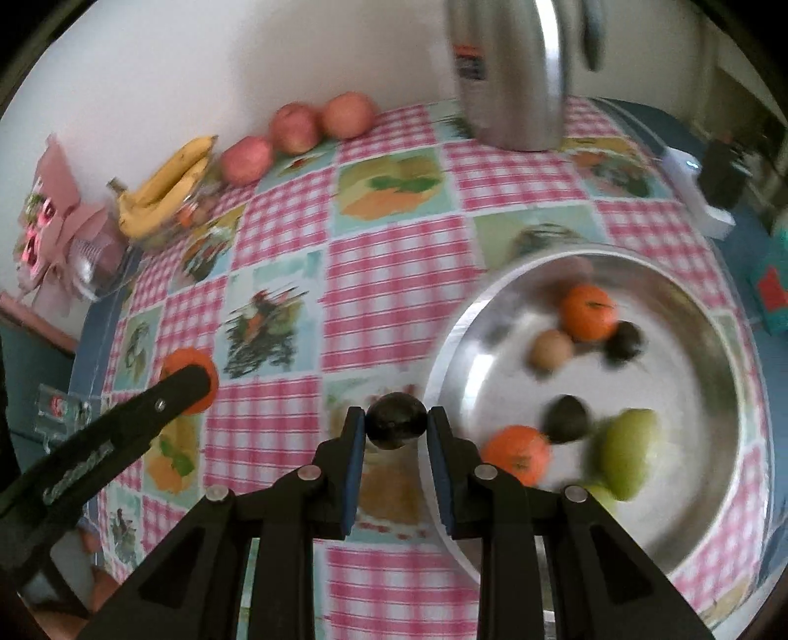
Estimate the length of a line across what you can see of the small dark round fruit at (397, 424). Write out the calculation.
True size ≈ 2.1 cm
Edges: (381, 396), (408, 442)
Size in the image = √((408 - 381)² + (442 - 396)²) = 53 px
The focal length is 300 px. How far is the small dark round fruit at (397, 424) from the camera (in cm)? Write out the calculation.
Depth = focal length · true size / size in the image = 300 · 2.1 / 53 = 11.9 cm
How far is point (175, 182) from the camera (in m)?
0.324
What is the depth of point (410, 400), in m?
0.120
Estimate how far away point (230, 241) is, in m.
0.307
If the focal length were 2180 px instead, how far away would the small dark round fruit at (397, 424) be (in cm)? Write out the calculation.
Depth = focal length · true size / size in the image = 2180 · 2.1 / 53 = 86.4 cm
